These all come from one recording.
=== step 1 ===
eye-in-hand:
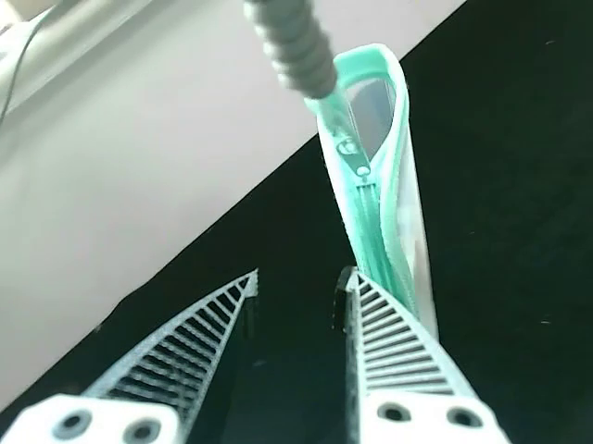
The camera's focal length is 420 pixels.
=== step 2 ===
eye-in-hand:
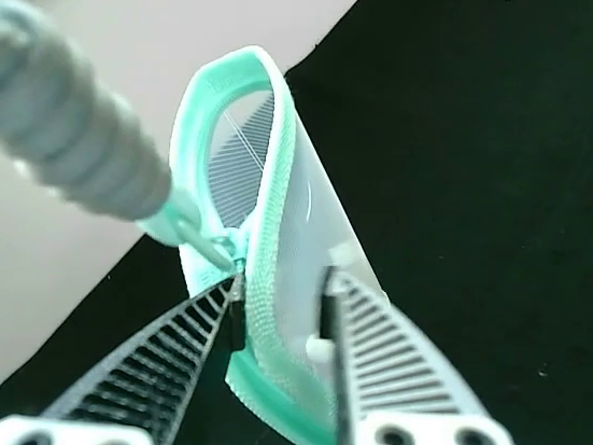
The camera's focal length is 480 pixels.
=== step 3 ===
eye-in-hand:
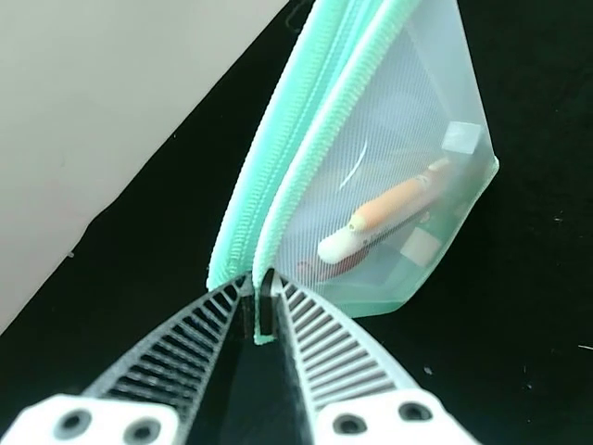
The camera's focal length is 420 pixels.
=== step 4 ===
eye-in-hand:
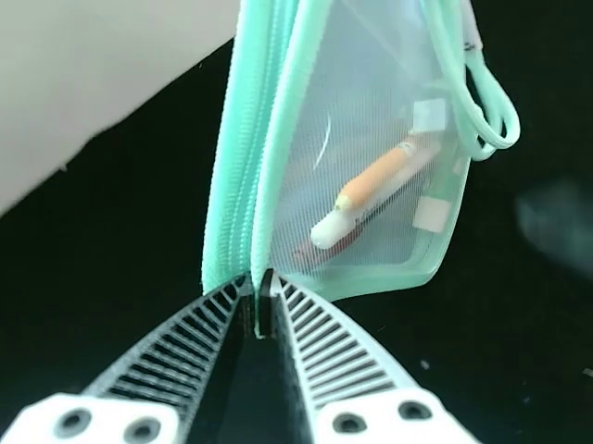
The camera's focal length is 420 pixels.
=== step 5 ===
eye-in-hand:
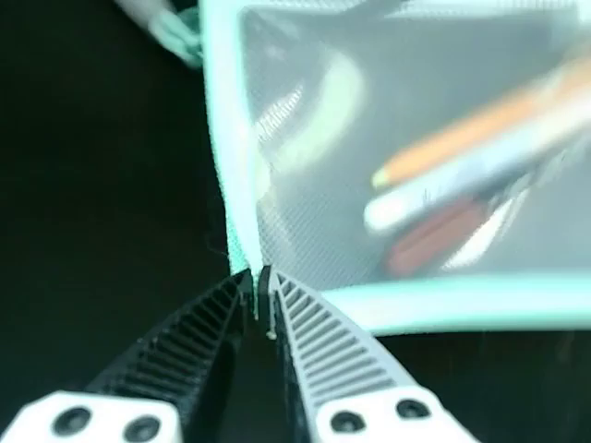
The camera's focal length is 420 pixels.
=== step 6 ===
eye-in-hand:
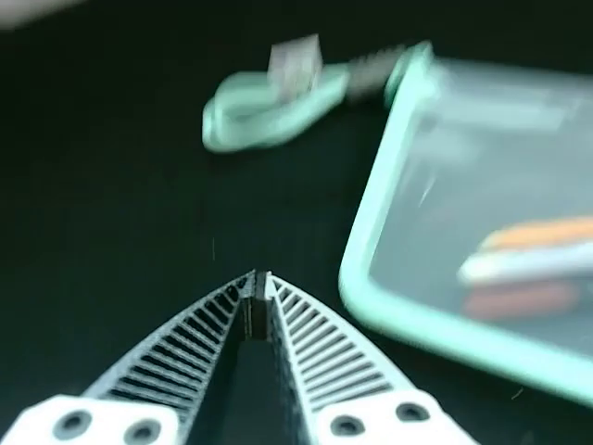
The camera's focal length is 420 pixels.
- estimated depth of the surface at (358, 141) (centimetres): 28.5
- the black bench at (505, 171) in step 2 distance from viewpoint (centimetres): 35.5
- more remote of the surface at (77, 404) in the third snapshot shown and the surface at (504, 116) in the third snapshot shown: surface at (504, 116) in the third snapshot shown
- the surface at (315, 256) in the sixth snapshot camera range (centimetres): 25.4
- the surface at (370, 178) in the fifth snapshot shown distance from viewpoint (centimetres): 19.2
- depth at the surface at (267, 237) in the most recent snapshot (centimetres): 27.2
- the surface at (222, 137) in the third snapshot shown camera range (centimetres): 43.7
